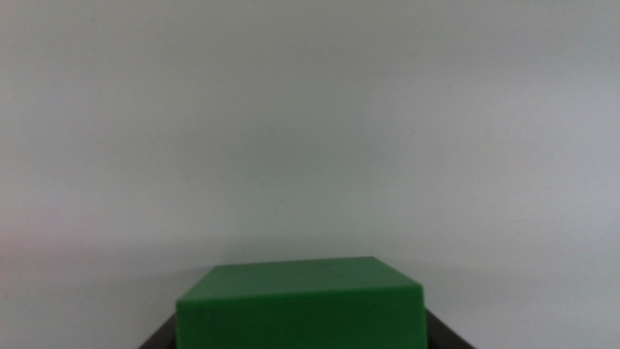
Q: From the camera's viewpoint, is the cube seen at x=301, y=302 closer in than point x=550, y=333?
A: Yes
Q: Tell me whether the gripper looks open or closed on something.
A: closed on something
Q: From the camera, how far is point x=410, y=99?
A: Looks like 5.7 inches.
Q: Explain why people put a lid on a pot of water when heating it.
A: A lid traps heat and steam, so the water boils faster.
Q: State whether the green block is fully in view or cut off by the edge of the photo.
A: cut off at the bottom
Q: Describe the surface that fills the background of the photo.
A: a smooth, pale grey surface
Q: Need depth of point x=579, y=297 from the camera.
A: Around 5.9 inches.
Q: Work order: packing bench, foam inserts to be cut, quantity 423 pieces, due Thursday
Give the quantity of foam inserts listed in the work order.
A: 423 pieces
